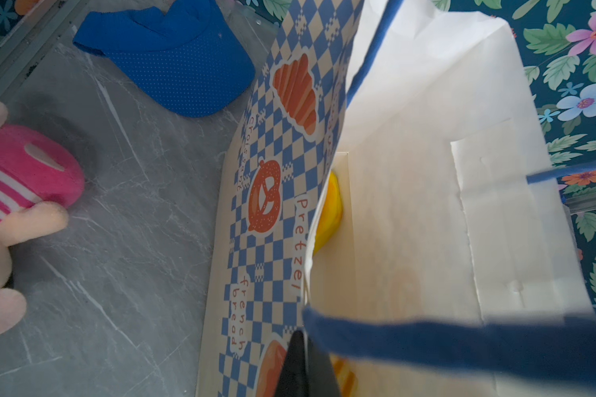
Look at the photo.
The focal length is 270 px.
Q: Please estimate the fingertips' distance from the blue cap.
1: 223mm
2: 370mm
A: 2
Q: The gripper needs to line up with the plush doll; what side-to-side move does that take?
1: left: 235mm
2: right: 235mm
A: 1
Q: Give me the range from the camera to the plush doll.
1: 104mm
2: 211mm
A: 2
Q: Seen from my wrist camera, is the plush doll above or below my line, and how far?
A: Up: 3mm.
